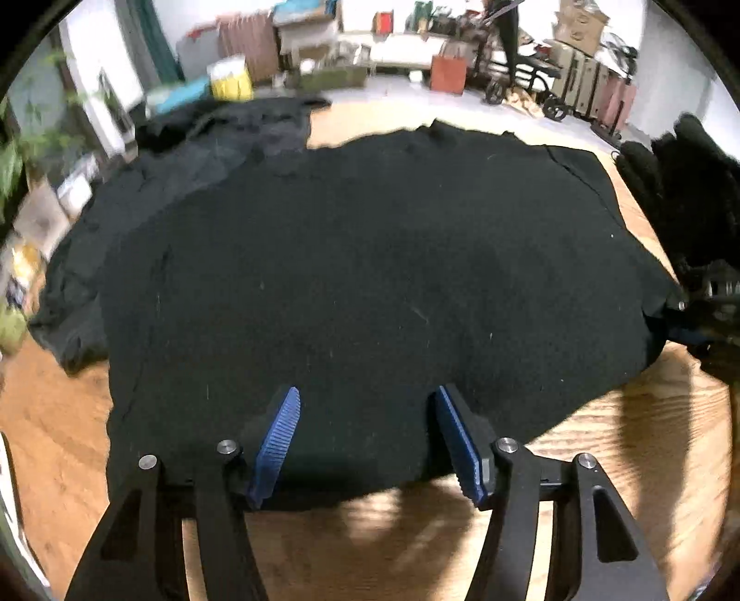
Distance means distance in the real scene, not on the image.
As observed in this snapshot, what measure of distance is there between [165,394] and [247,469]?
0.285 ft

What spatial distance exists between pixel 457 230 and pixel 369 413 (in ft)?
0.364

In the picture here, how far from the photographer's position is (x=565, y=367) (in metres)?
0.116

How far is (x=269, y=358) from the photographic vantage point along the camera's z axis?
128mm

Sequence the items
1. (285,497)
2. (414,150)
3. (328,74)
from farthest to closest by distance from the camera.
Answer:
(328,74), (414,150), (285,497)

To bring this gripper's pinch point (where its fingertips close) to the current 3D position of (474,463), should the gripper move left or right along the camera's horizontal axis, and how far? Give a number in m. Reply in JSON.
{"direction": "right", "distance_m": 0.031}

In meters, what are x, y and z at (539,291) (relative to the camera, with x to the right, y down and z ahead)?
(0.095, -0.012, 0.137)

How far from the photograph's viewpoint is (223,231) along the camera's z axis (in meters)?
0.168

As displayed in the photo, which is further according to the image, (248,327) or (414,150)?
(414,150)

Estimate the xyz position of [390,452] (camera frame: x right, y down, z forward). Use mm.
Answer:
(9, 57, 107)

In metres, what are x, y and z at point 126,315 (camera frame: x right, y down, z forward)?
(-0.162, 0.002, 0.140)

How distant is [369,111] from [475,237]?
0.276 meters

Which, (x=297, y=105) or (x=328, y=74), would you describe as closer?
(x=297, y=105)

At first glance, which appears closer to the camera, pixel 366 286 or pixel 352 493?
pixel 352 493

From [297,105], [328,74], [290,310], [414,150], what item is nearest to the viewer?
[290,310]

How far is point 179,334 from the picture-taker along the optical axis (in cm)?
13.5

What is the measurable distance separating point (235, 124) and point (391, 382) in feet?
1.186

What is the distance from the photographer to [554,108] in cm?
135.4

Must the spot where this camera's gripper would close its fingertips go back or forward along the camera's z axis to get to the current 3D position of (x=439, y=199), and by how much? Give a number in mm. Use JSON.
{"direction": "forward", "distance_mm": 42}

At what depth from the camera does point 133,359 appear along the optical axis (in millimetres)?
127

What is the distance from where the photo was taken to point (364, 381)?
0.399ft

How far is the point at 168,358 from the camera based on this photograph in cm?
12.8

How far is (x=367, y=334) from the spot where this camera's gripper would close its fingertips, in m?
0.025

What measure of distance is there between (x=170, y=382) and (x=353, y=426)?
0.324 feet

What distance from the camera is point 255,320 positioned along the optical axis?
13.6 centimetres

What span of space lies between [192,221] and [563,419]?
0.266 meters

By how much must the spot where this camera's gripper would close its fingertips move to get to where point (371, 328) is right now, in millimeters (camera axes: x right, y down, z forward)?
(2, -27, 3)
